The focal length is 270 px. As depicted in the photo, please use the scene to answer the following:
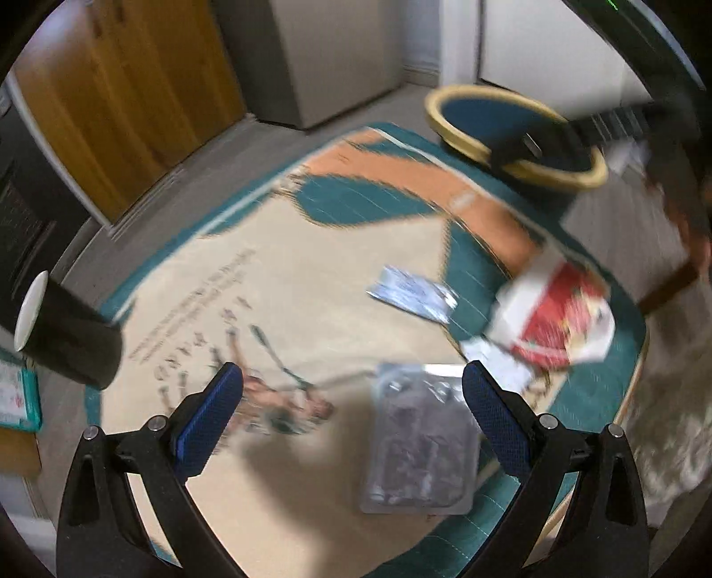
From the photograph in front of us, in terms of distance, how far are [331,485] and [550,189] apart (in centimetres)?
31.7

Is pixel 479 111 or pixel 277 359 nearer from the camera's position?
pixel 277 359

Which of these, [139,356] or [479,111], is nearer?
[139,356]

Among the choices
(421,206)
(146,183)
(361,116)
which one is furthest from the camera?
(361,116)

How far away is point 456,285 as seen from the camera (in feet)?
0.64

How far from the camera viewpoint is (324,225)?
9.55 inches

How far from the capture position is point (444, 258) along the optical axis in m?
0.21

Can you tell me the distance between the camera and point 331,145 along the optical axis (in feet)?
0.97

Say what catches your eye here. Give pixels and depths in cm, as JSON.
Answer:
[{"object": "silver pouch", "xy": [421, 438], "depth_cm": 13.9}]

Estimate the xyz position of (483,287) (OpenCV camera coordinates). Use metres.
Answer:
(0.099, -0.003, 0.190)

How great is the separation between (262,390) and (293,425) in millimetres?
34

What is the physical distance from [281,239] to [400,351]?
5.76 inches

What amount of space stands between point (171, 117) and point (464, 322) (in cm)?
89.8

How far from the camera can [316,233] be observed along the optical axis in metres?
0.24

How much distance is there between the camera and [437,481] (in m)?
0.13

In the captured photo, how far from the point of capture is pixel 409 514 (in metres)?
0.12

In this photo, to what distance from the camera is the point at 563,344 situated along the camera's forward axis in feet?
0.41

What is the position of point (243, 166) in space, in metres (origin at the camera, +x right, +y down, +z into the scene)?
(-0.332, -0.382, 0.725)
